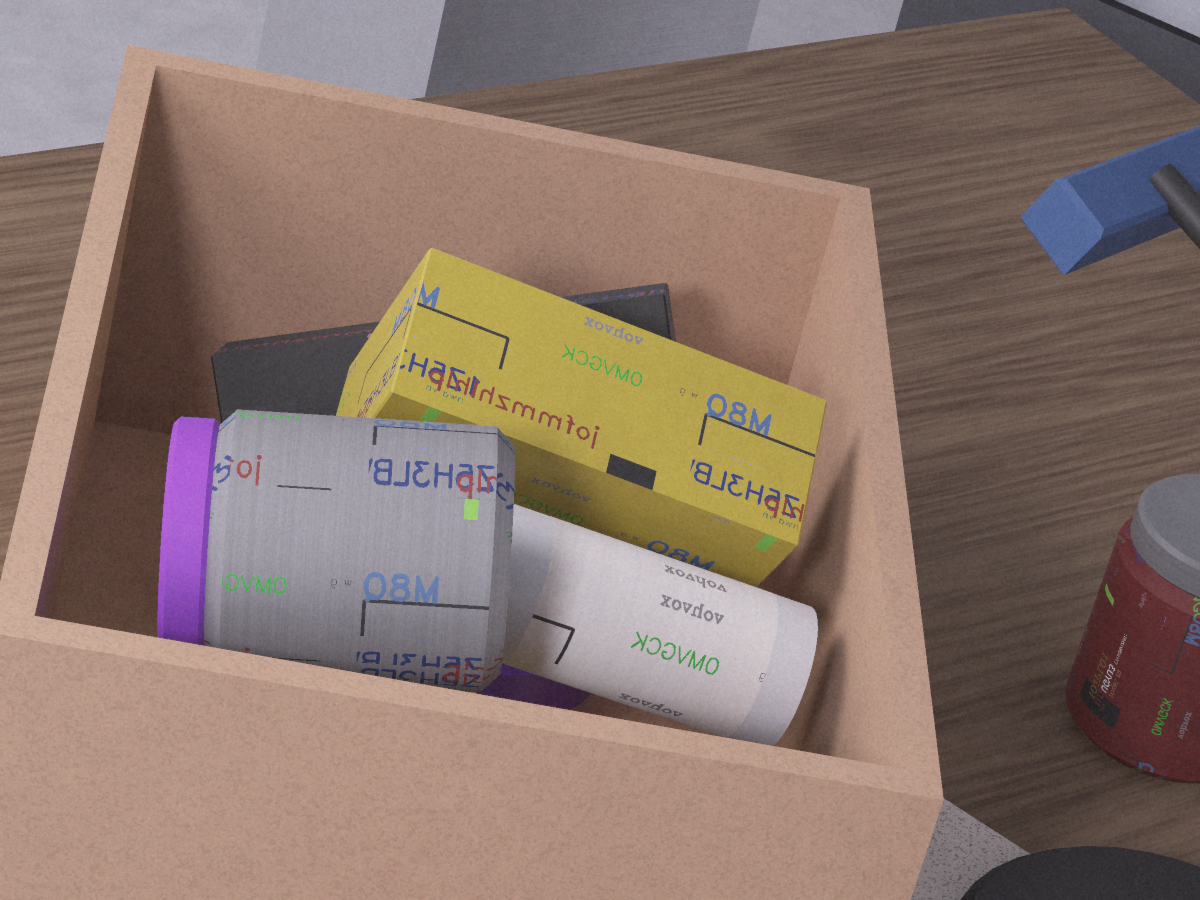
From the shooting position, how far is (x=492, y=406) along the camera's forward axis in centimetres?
132.7

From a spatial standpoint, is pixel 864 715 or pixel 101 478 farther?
pixel 101 478

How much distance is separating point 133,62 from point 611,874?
438mm

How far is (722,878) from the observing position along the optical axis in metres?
1.213

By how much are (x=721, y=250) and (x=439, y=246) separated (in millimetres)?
113

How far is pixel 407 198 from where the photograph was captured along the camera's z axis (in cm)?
152.3

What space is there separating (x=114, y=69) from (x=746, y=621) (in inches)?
81.96

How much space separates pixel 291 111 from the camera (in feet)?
4.928

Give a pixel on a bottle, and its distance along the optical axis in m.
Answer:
(654, 631), 1.304 m

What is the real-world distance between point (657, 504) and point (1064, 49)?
83.0 cm

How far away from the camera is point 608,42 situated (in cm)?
279.0

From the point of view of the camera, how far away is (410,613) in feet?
3.966

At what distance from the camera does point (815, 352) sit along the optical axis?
151.4cm

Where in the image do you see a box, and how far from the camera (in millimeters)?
[599,416], 1341 millimeters

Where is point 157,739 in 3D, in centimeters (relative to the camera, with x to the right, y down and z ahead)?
(-13.7, 9.0, 118.4)

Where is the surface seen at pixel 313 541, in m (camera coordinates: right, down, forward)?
(-0.090, 0.029, 1.203)

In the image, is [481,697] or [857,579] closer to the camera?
[481,697]

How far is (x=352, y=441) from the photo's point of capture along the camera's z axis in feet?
4.010
